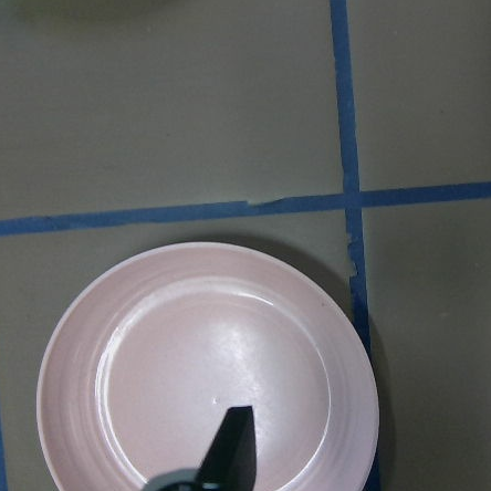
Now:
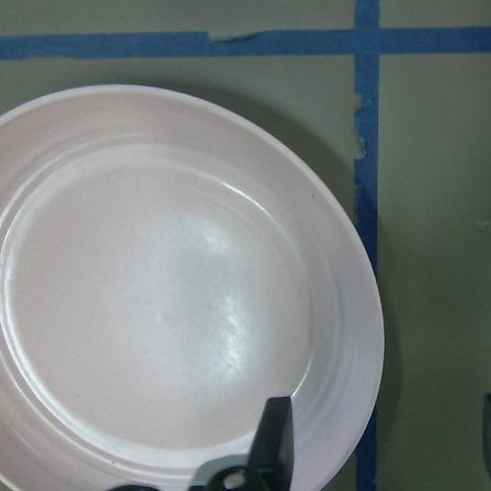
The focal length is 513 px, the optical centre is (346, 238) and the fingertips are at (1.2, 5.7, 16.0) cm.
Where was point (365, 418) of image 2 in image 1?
[369, 464]
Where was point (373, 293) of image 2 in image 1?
[368, 369]
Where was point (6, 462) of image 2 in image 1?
out of view
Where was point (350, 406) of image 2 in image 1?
[357, 456]
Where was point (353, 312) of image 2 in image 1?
[355, 385]
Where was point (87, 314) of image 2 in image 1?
[162, 401]
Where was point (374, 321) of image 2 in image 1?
[371, 391]
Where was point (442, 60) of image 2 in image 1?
[403, 209]
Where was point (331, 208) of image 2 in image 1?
[335, 312]
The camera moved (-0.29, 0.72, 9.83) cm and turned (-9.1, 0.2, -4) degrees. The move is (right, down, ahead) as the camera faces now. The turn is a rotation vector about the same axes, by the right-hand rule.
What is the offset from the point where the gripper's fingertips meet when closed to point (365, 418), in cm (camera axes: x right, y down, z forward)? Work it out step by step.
Same point in image 1: (369, 464)
Lens distortion: small
With the camera's turn undone = (369, 464) rotated by (9.1, -0.2, 4) degrees = (354, 373)
Disparity in y = 373 - 418 = -45 px
Pixels from centre = 373 - 238 = 135 px
Depth = (focal length × move down - pixels from centre × move ahead) / disparity = (513 × 0.72 - 135 × 9.83) / (-45) = (369.36 - 1327.05) / (-45) = -957.69 / (-45) = 21.3 cm
Right of the camera = (x - centre x) × depth / focal length = (365 - 346) × 21.3 / 513 = 0.8 cm
Down from the camera = (y - centre y) × depth / focal length = (418 - 238) × 21.3 / 513 = 7.5 cm
Offset = (right, down, depth) - fingertips = (0.8, 7.5, 21.3) - (1.2, 5.7, 16.0) = (-0.4, 1.8, 5.3) cm
Is that point where the fingertips would close? no
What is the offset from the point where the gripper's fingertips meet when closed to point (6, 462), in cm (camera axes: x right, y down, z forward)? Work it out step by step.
Same point in image 1: out of view, so can't triangulate
Depth by eye ≈ 24.0 cm
Right of the camera ≈ -16.1 cm
Down from the camera ≈ 10.6 cm
Offset = (right, down, depth) - fingertips = (-16.1, 10.6, 24.0) - (1.2, 5.7, 16.0) = (-17.3, 4.9, 8.0) cm
Is that point where the fingertips would close? no
